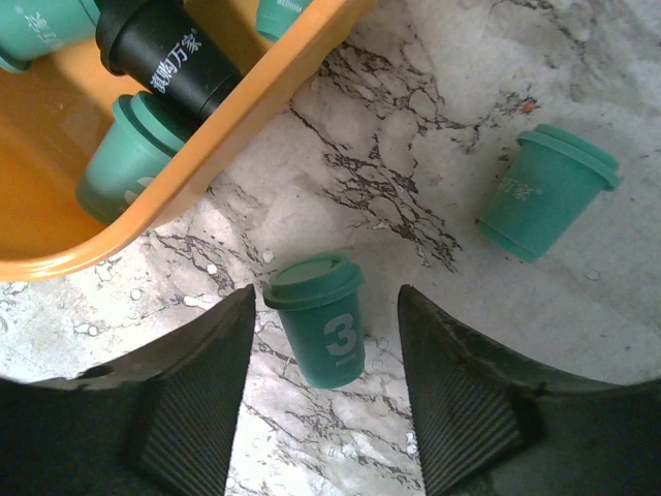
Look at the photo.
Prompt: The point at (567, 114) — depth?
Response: roughly 16.1 cm

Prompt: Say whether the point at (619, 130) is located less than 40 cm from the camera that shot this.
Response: yep

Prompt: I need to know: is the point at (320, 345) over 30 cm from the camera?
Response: nope

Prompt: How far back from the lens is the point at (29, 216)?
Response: roughly 13.1 cm

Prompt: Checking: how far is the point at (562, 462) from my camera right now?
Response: roughly 4.8 cm

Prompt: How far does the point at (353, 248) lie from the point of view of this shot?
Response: roughly 16.5 cm

